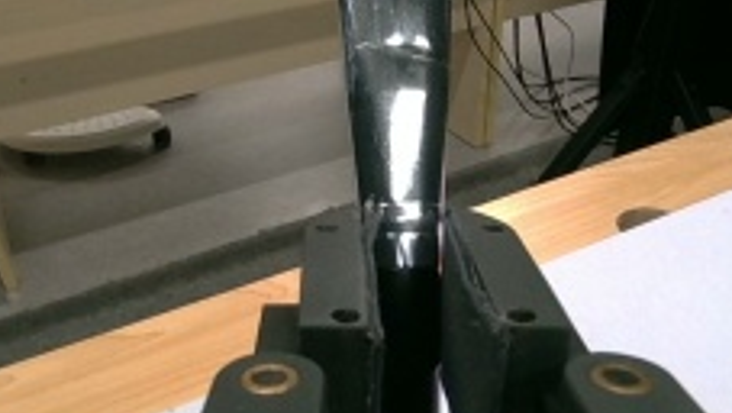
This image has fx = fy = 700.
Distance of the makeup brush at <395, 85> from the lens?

Around 3.8 in.

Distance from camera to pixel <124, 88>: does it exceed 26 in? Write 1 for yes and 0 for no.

1

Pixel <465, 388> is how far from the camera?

Around 3.3 in.

